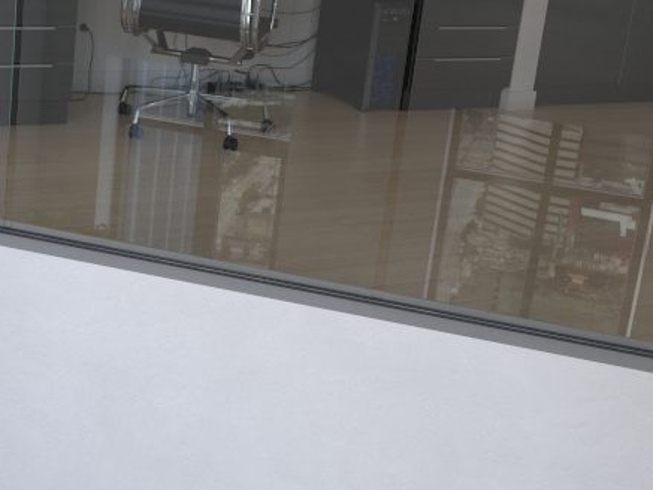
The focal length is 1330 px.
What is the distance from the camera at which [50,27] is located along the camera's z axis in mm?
3327

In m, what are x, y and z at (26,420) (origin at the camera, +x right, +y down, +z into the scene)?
(-0.82, 0.48, 3.56)

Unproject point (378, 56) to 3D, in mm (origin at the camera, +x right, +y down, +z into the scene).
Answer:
(124, -453, 3189)

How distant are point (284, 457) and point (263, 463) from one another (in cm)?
6

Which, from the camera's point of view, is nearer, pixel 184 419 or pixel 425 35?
pixel 425 35

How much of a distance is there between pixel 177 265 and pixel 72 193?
1.11ft

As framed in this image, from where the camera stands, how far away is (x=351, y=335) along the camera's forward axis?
130 inches

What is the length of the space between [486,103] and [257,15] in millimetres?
589

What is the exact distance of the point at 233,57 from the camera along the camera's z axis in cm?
326

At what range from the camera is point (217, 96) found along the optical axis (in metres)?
3.29

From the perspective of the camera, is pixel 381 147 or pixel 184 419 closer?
pixel 381 147

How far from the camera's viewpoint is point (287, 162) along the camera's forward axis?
10.9 ft

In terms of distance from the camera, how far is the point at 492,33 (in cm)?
312

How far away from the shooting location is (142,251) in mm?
3458

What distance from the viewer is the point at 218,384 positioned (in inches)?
134

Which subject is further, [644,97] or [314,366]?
[314,366]

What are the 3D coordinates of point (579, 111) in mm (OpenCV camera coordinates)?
(581, -311, 3136)

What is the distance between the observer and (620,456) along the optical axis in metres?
3.26

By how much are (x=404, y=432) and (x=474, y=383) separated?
0.73ft

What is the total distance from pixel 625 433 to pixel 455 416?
40cm

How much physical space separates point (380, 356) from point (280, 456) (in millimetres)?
393
